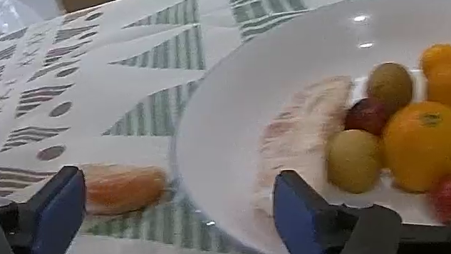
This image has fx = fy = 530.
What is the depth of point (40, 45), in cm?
51.7
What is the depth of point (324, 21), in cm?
30.7
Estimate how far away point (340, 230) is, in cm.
9.6
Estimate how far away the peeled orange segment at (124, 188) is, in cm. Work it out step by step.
True span ≈ 2.5 cm
Opposite edges: (123, 213), (125, 165)
Apparent span = √((125 − 123)² + (213 − 165)²) = 48 px
Depth = focal length × true span / apparent span = 530 × 2.5 / 48 = 27.6 cm
